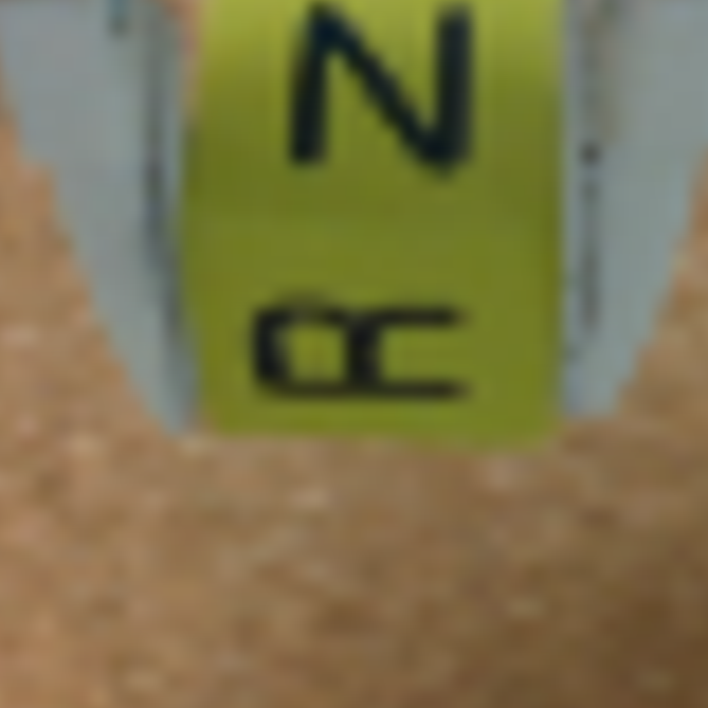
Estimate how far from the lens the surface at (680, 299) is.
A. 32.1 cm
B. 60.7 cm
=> A. 32.1 cm
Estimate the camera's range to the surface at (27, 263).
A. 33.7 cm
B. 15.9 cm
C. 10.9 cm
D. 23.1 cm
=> A. 33.7 cm
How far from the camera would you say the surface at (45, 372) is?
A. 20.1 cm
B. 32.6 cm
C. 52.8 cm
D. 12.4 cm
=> B. 32.6 cm
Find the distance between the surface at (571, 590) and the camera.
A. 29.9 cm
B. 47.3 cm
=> A. 29.9 cm
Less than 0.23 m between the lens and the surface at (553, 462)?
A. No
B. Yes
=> A. No
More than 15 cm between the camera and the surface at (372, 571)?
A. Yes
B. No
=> A. Yes
